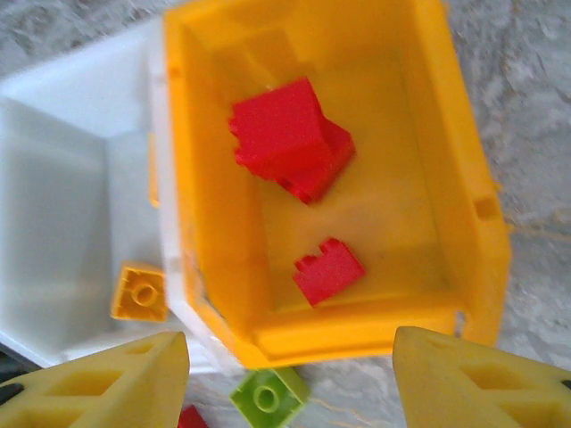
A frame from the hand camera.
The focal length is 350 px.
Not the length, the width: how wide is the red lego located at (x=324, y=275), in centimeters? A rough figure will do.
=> Approx. 2 cm
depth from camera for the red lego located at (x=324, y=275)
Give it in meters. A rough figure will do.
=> Approx. 0.17 m
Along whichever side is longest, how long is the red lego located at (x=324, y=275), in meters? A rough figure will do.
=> Approx. 0.03 m
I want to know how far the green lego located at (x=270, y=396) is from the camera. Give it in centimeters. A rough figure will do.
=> Approx. 19 cm
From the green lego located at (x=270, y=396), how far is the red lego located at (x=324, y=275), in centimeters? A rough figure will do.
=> Approx. 8 cm
